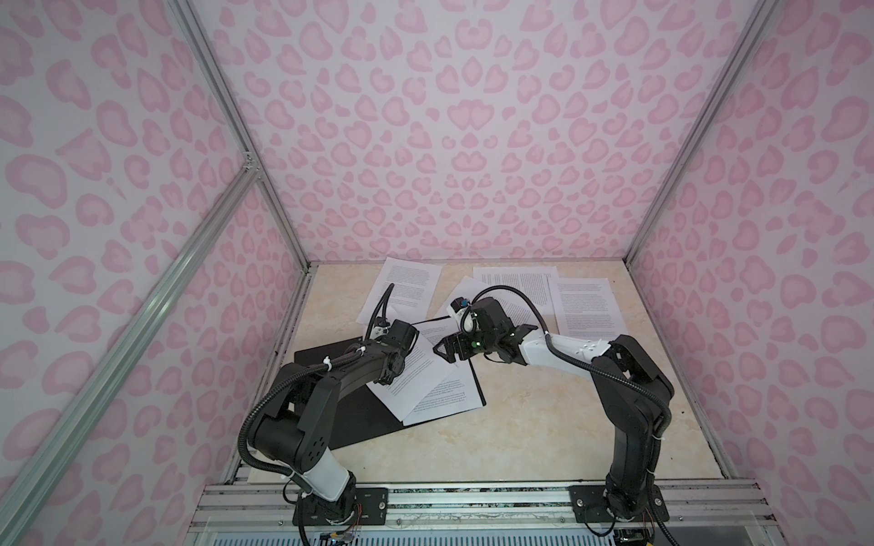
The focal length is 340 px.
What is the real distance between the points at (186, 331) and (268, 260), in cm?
37.4
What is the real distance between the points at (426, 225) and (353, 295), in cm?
34.1
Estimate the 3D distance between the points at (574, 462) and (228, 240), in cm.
101.9
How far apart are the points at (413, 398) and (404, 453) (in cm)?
13.6
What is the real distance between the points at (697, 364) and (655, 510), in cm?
43.0
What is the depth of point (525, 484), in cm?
78.6
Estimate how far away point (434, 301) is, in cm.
112.3
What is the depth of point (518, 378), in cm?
95.2
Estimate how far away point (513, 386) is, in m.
0.935
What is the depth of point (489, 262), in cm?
123.5
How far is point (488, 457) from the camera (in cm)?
81.6
